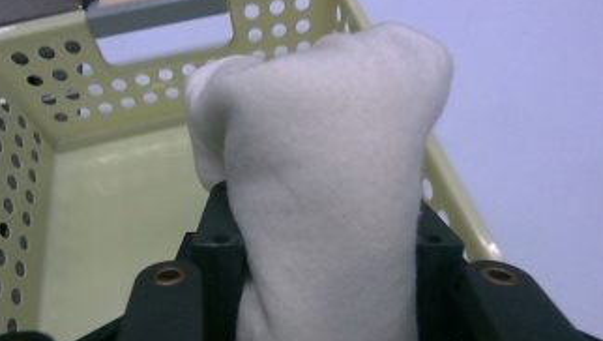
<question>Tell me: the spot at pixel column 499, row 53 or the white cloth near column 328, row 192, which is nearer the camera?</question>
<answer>the white cloth near column 328, row 192</answer>
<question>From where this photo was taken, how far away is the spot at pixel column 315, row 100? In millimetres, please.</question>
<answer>73 mm</answer>
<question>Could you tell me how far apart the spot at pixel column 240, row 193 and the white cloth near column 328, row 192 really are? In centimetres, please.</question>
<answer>2 cm</answer>
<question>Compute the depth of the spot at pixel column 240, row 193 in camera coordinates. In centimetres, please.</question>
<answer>8 cm</answer>
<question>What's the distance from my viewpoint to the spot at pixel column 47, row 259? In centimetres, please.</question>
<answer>22 cm</answer>
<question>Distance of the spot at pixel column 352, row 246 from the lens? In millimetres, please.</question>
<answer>74 mm</answer>
